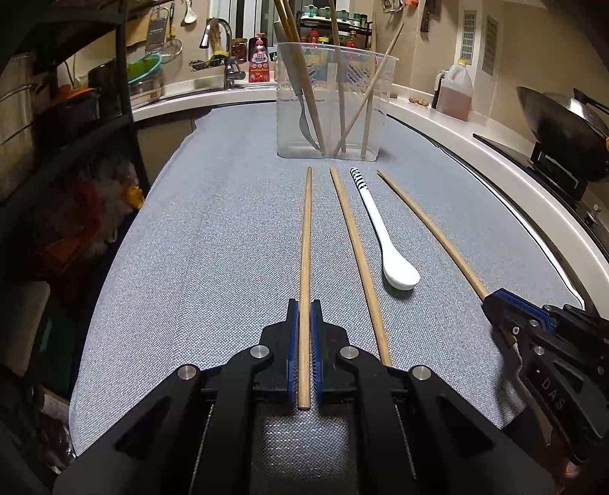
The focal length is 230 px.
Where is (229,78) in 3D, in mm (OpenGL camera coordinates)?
(-355, 794, -846)

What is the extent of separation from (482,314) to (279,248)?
16.0cm

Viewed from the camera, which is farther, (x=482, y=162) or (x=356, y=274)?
(x=482, y=162)

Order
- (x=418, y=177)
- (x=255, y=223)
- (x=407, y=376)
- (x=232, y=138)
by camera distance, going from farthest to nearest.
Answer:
(x=232, y=138), (x=418, y=177), (x=255, y=223), (x=407, y=376)

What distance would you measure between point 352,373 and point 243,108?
2.252 ft

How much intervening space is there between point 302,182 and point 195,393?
222 millimetres

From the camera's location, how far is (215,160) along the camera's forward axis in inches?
11.21

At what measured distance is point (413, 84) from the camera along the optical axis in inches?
27.70

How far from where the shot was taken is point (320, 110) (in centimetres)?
25.8

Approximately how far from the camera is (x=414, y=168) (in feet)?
0.98

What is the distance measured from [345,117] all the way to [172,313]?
0.29 m

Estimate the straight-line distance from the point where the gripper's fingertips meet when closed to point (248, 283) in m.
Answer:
0.04

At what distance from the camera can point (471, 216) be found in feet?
0.72

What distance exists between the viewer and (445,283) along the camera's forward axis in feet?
0.49

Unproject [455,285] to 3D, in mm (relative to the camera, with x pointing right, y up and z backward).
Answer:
(114, -29, -149)

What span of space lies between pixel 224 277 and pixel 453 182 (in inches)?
12.66

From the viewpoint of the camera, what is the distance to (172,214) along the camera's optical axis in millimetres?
194

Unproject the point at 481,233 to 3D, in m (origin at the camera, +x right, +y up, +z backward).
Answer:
(0.190, 0.015, -0.200)

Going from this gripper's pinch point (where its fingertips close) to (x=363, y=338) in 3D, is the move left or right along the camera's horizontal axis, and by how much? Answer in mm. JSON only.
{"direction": "right", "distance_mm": 33}

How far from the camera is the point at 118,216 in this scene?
2.085 ft

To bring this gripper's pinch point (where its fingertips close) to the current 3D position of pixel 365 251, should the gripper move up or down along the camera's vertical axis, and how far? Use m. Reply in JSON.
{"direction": "up", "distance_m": 0.032}

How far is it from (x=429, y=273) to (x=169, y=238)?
0.680 feet

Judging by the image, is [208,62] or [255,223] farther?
[208,62]

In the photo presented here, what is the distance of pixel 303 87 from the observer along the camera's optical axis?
0.23 meters

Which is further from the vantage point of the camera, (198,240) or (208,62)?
(208,62)

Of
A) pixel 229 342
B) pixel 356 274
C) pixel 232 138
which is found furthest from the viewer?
pixel 232 138

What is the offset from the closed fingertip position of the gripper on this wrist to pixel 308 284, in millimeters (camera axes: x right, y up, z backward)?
(2, 12, -15)
